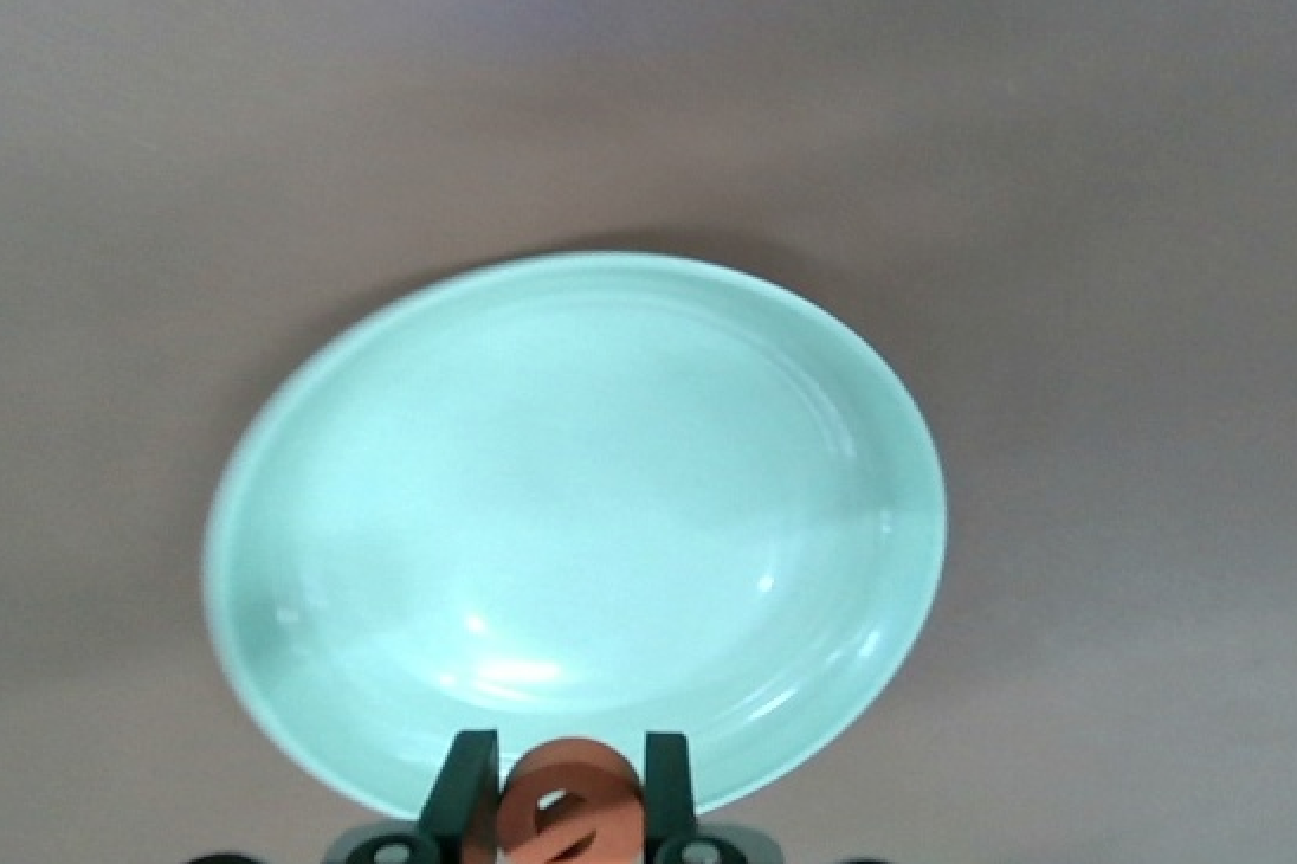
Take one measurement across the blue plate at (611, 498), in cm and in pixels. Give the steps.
Real size ~ 19.1 cm
Edge pixels: (206, 541), (946, 524)
Size in pixels = sqrt((946 - 206)**2 + (541 - 524)**2) = 740 px
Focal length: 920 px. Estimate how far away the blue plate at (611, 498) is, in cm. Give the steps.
Depth = focal length * real size / size in pixels = 920 * 19.1 / 740 = 23.7 cm
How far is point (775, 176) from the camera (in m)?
0.222
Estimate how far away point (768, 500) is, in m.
0.266
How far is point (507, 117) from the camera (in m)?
0.206
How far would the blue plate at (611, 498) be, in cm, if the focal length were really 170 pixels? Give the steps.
Depth = focal length * real size / size in pixels = 170 * 19.1 / 740 = 4.4 cm
